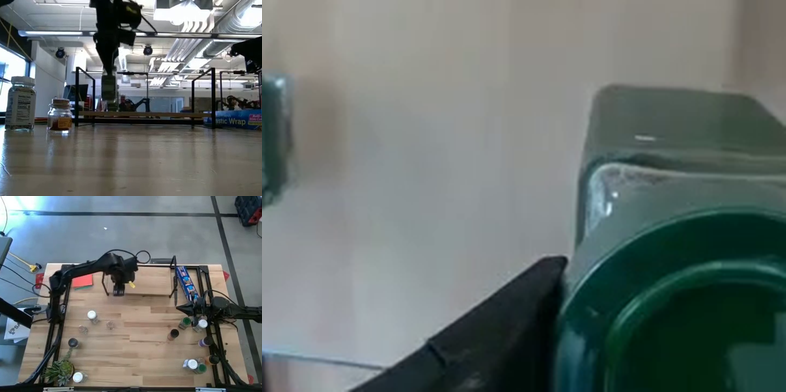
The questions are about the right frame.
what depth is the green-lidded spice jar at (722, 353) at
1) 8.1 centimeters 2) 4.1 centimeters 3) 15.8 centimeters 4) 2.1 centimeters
1)
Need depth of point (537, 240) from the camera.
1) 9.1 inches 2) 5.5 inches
1)
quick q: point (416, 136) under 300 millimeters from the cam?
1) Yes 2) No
1)
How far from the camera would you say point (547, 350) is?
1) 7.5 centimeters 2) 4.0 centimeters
1)
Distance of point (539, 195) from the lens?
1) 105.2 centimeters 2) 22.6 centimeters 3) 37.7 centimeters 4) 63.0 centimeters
2)
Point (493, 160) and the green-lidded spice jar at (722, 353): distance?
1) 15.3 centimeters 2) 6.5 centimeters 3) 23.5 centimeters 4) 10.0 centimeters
1)
